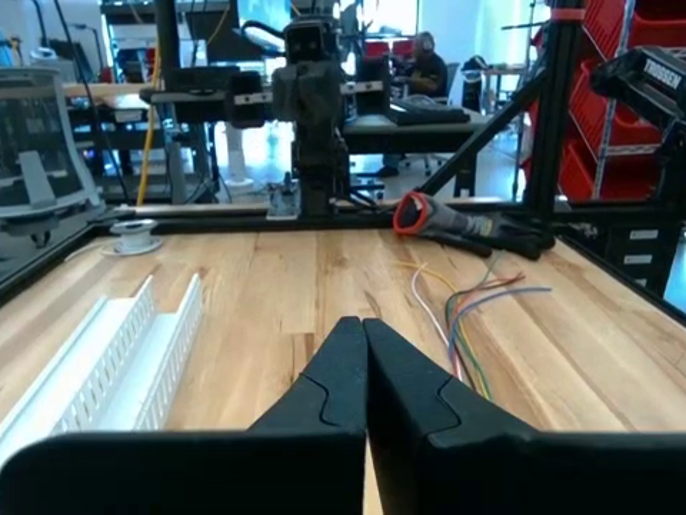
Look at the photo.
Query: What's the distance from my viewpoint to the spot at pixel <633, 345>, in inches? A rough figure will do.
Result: 17 inches
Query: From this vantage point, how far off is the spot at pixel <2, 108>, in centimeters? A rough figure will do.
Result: 197 centimeters
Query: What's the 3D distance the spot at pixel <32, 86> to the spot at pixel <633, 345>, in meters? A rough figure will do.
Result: 2.47 meters
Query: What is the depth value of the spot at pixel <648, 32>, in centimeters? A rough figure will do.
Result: 174 centimeters
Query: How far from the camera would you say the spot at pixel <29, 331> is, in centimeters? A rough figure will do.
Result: 45 centimeters
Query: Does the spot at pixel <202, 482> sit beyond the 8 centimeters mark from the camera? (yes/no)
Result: No
